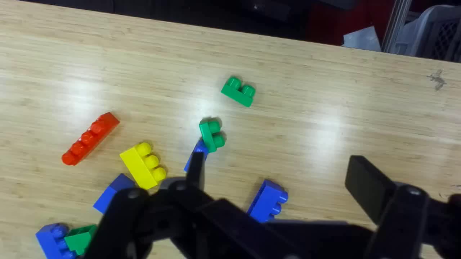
Point to a bigger blue brick, then give the depth in centimeters.
Answer:
(x=266, y=201), 55.6 centimetres
Where in the image can you see the separate green brick?
Answer:
(x=238, y=91)
